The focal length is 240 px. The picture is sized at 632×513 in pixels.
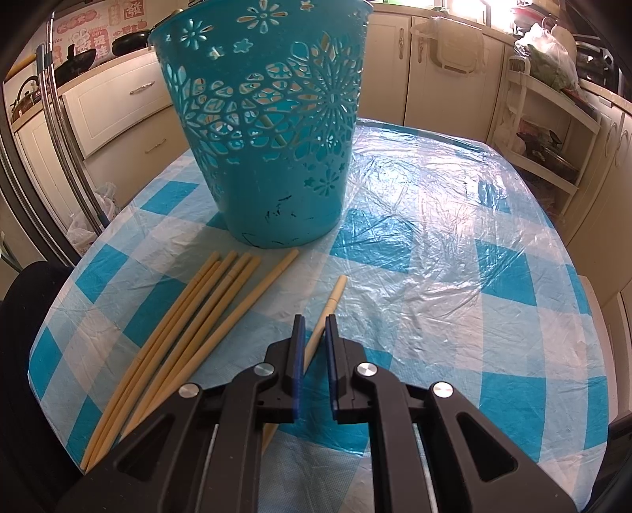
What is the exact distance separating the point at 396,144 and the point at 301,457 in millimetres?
334

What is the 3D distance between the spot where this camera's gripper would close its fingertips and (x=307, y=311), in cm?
1.4

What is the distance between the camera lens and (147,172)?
0.951m

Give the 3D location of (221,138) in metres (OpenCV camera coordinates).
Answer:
(-0.047, -0.062, 0.102)

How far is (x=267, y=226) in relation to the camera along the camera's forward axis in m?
0.152

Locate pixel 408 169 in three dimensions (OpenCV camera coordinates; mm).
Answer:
(101, -104, 239)

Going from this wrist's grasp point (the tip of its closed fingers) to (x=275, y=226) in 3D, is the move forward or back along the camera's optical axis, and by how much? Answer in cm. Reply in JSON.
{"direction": "forward", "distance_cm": 2.4}

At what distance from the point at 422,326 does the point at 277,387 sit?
3.60 inches

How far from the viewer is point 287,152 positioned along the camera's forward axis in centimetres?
11.4

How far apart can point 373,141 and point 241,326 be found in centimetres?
27.5

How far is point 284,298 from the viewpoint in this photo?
14.4 cm

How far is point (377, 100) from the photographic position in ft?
2.675

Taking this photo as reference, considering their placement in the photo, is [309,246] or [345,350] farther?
[309,246]

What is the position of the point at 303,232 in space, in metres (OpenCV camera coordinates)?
(-0.008, -0.021, 0.162)

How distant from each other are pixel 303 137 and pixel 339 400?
115 millimetres

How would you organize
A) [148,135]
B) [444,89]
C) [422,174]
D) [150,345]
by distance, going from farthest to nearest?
[148,135] → [444,89] → [422,174] → [150,345]

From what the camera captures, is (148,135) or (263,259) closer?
(263,259)

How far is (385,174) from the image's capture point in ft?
0.762

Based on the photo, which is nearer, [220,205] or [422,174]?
[220,205]

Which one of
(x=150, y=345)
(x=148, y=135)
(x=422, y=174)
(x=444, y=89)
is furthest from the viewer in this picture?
(x=148, y=135)

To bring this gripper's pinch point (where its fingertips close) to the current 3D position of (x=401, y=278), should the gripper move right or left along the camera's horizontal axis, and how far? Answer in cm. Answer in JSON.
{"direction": "right", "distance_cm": 5.4}

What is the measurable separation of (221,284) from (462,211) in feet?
0.690

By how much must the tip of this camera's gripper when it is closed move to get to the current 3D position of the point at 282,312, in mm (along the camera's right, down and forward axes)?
(-21, -9, 8)

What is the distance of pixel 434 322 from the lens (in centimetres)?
12.8

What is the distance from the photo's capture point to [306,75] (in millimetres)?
84

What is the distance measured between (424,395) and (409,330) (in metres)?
0.062

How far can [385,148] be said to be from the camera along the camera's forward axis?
271 mm
